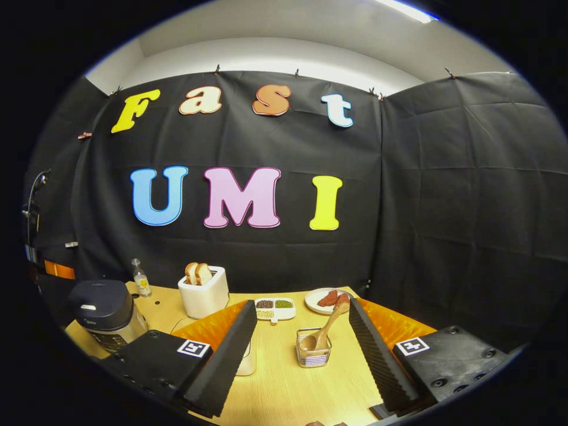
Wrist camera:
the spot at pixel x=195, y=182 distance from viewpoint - 31.4 inches.
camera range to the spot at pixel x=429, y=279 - 25.5 inches.
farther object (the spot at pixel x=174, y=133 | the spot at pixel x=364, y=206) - The spot at pixel x=364, y=206.
